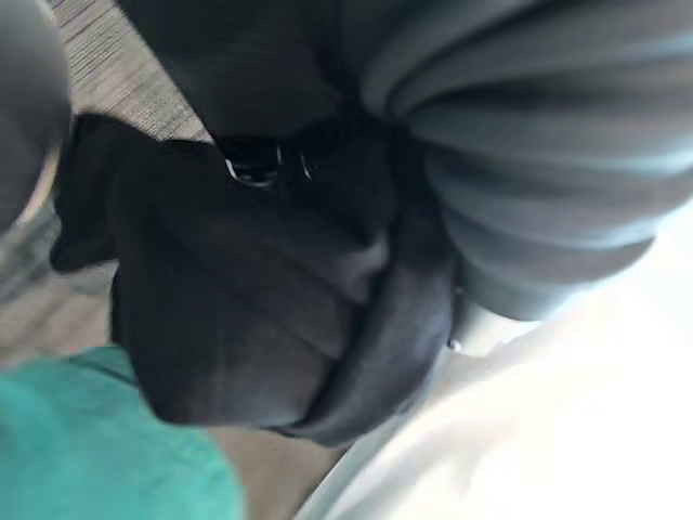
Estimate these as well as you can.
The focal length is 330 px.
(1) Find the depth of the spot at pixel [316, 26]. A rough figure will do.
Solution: 7 centimeters
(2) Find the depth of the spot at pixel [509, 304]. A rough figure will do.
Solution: 10 centimeters
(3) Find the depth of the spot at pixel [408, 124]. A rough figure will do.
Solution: 8 centimeters
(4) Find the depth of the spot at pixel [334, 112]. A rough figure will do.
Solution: 9 centimeters
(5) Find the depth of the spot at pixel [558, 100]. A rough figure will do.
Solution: 6 centimeters
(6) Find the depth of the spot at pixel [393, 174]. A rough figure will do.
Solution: 10 centimeters
